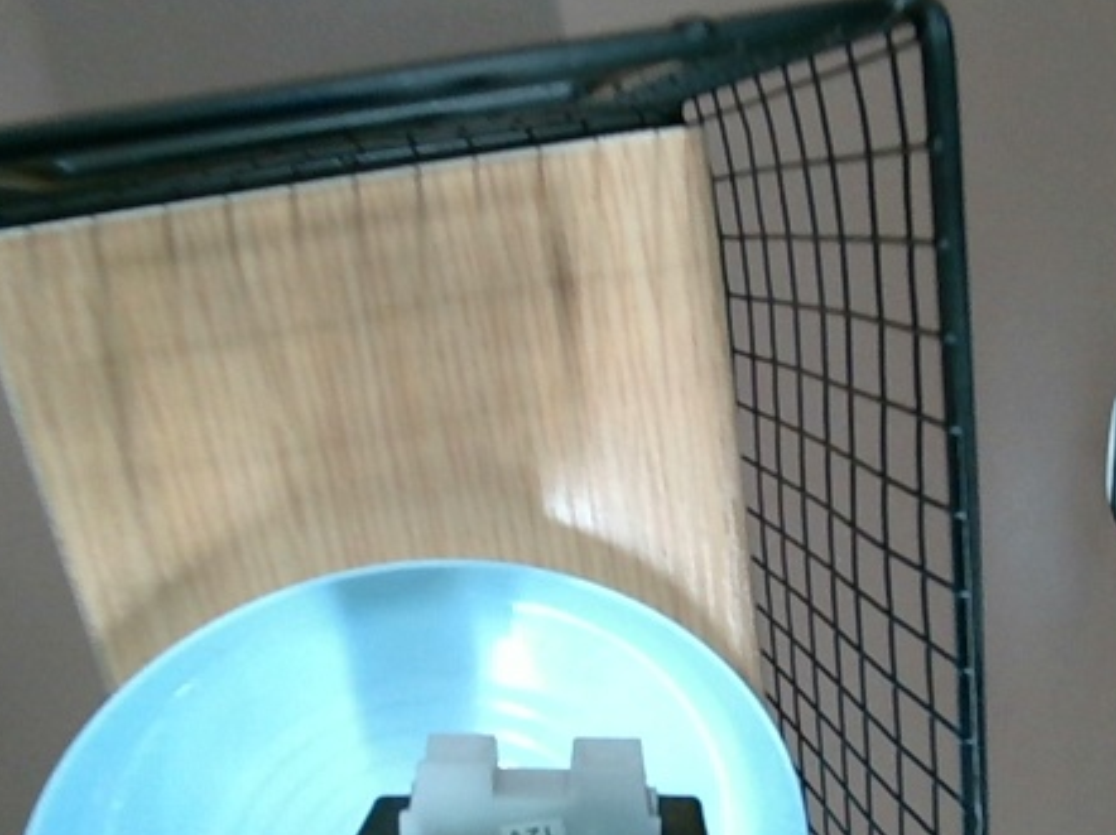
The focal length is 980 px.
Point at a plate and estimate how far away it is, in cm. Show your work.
Location: (220, 785)
Endpoints: (46, 785), (768, 718)
Apparent span = sqrt((768 - 46)**2 + (785 - 718)**2) = 725 px
True span ~ 15.7 cm
Distance = focal length * true span / apparent span = 980 * 15.7 / 725 = 21.2 cm
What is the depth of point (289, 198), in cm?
19.5
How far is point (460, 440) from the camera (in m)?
0.217
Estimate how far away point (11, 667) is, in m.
0.368
